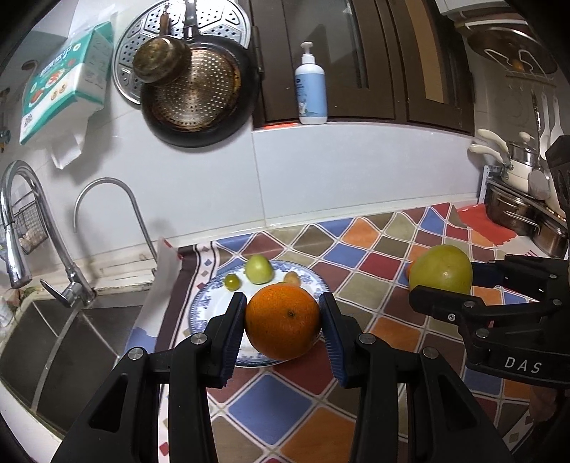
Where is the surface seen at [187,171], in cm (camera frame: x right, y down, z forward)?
(-18.7, -14.0, 38.8)

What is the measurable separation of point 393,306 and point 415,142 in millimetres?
396

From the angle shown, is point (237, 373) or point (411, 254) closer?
point (237, 373)

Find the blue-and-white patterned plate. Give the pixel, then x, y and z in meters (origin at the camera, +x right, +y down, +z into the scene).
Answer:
[200, 310], at (-0.130, 0.107, 0.315)

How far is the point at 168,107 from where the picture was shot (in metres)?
0.28

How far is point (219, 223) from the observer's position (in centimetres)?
45.3

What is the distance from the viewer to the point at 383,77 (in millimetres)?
392

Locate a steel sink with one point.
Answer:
(46, 335)

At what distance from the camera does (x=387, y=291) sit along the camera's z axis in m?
0.32

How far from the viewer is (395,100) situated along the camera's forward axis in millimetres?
425

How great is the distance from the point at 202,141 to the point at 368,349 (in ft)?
1.31

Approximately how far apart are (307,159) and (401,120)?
312mm

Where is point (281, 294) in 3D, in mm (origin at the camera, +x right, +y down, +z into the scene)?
(-1, 26, 107)

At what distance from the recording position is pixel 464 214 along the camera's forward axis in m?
0.49

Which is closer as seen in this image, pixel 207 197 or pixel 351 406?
pixel 351 406

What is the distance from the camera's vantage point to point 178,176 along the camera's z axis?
38.9cm

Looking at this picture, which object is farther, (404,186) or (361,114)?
(404,186)

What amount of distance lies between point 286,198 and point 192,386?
0.42 m

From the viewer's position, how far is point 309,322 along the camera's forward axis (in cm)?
10.1
